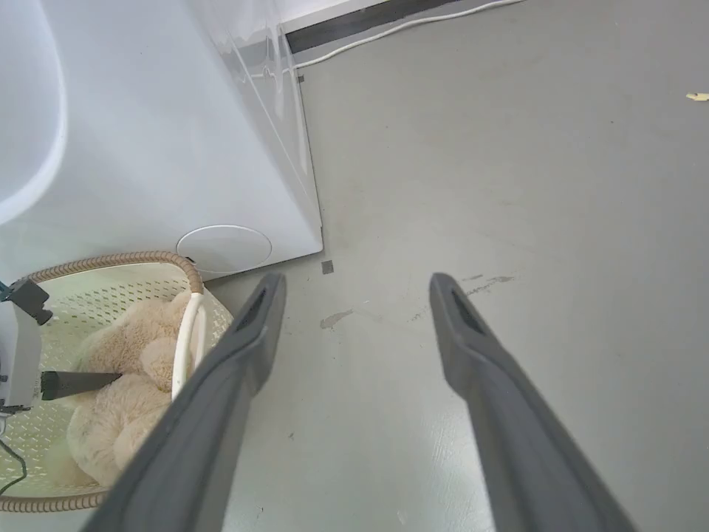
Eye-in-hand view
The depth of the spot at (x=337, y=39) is 0.77m.
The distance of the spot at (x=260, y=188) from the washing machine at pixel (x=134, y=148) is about 0.11m.
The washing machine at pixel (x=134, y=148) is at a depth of 0.29m.
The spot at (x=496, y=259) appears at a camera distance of 0.48m.
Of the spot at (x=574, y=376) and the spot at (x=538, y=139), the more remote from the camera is the spot at (x=538, y=139).
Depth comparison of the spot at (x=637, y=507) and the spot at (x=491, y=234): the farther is the spot at (x=491, y=234).
